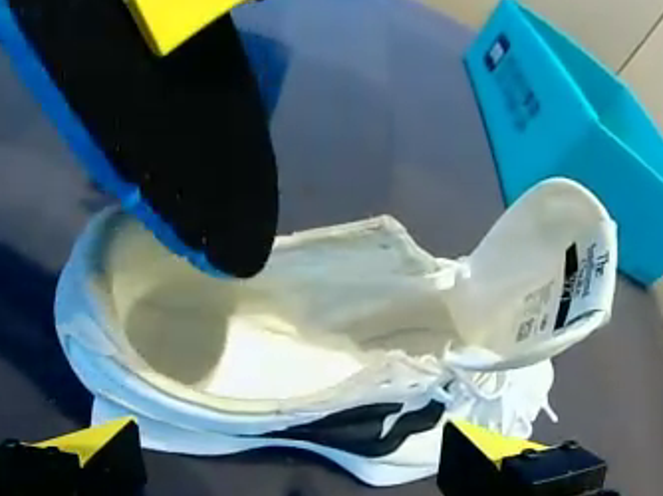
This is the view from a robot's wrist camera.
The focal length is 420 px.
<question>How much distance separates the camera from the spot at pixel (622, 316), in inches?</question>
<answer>approximately 16.3 inches</answer>
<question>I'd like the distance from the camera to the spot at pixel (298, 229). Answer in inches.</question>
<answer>approximately 11.7 inches</answer>
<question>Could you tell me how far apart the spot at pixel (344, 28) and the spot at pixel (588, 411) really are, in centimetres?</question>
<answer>approximately 54.5 centimetres</answer>
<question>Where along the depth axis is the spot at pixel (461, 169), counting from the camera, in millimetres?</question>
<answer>approximately 423 millimetres</answer>
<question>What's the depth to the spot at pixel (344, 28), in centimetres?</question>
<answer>approximately 52.9 centimetres</answer>
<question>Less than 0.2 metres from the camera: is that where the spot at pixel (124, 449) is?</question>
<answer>yep</answer>
